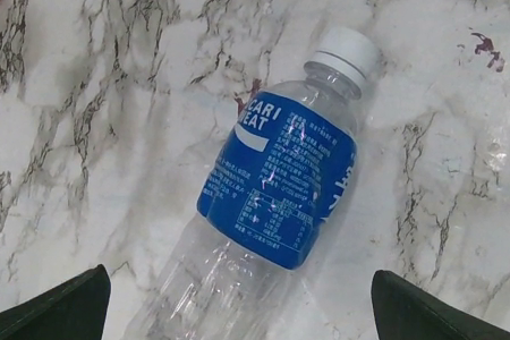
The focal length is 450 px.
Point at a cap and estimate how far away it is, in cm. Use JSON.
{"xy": [345, 50], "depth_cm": 21.0}
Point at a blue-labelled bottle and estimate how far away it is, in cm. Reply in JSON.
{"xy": [280, 177], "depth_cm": 19.9}
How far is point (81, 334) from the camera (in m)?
0.126
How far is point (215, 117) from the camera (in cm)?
26.7
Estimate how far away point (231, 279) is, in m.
0.266
